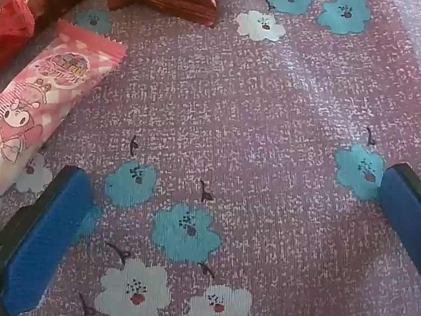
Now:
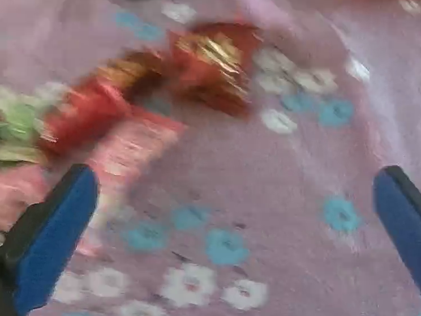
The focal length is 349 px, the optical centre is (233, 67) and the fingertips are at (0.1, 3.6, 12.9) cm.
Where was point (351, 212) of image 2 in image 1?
[378, 169]
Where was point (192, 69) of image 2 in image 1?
out of view
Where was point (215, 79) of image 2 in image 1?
out of view
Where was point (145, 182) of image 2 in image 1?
[65, 131]
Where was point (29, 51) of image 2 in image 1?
out of view
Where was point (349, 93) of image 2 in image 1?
out of view
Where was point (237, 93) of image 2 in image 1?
out of view
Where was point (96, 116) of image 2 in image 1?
out of view
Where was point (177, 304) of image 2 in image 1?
out of view
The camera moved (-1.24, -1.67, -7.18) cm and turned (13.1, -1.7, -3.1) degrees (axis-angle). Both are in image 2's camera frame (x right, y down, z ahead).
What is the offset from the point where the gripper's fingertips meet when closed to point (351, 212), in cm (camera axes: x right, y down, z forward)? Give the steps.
Same point in image 1: (378, 169)
Lens distortion: too large to triangulate
Depth ≈ 17.2 cm
Right of the camera ≈ 6.4 cm
Down from the camera ≈ 8.0 cm
Offset = (right, down, depth) - fingertips = (6.4, 8.0, 17.2) - (0.1, 3.6, 12.9) = (6.3, 4.4, 4.3) cm
Would the fingertips close on that exact spot? no
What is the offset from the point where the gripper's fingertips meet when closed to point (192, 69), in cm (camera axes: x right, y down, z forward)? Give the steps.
Same point in image 1: out of view, so can't triangulate
Depth ≈ 23.0 cm
Right of the camera = (x - centre x) · depth / focal length = (192 - 233) · 23.0 / 349 = -2.7 cm
Down from the camera = (y - centre y) · depth / focal length = (69 - 67) · 23.0 / 349 = 0.1 cm
Offset = (right, down, depth) - fingertips = (-2.7, 0.1, 23.0) - (0.1, 3.6, 12.9) = (-2.8, -3.5, 10.1) cm
Would the fingertips close on that exact spot? no
